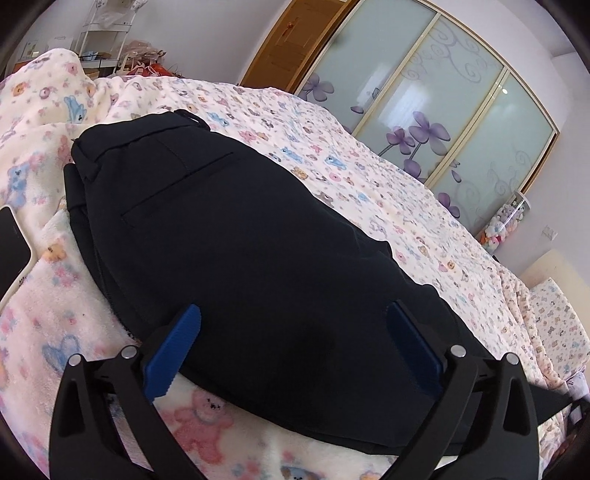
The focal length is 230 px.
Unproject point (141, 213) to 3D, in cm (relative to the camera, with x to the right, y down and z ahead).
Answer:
(-10.1, -1.8, 12.5)

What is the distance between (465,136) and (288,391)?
2350mm

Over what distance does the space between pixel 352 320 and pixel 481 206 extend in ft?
7.90

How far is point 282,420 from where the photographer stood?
9.8 cm

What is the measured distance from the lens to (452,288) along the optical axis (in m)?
0.39

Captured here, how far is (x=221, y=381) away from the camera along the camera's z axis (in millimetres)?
98

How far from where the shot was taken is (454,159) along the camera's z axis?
63.87 inches

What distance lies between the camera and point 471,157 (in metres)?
1.53

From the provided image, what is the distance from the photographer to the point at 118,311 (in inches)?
3.70

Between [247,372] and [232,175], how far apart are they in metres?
0.16

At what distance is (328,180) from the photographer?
41.3cm

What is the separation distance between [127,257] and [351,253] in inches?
7.06

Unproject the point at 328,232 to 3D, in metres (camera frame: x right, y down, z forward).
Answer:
(0.032, -0.008, 0.207)

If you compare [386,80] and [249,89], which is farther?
[386,80]

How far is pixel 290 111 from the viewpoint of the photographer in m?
0.63

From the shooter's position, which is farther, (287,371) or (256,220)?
(256,220)

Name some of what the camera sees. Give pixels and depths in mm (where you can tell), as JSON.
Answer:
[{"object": "bed", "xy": [424, 206]}, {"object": "bear-print blanket", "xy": [66, 325]}, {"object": "dark phone", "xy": [11, 239]}, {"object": "dark pants", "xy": [239, 236], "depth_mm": 155}]
